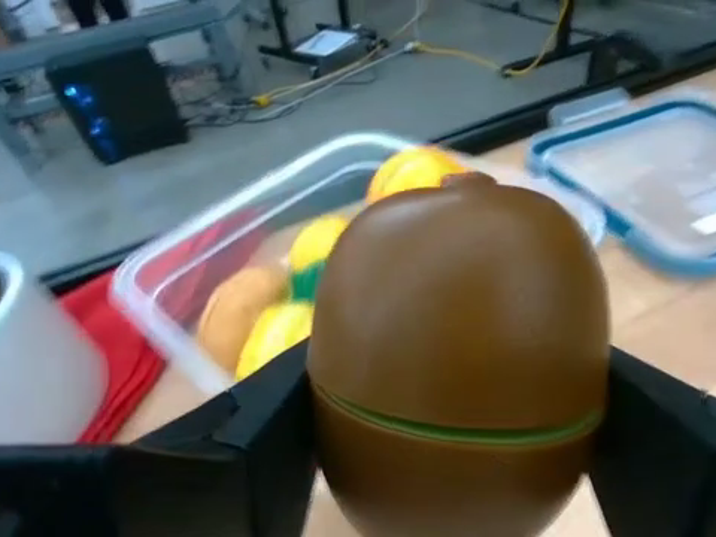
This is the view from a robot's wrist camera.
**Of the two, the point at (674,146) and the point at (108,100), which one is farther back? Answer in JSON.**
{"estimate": "point at (108,100)"}

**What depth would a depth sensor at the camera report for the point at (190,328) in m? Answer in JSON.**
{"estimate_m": 0.24}

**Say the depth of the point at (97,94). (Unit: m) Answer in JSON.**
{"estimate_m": 2.57}

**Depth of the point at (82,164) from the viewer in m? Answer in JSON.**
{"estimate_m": 2.57}

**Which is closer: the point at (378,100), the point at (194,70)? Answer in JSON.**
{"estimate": "point at (378,100)"}

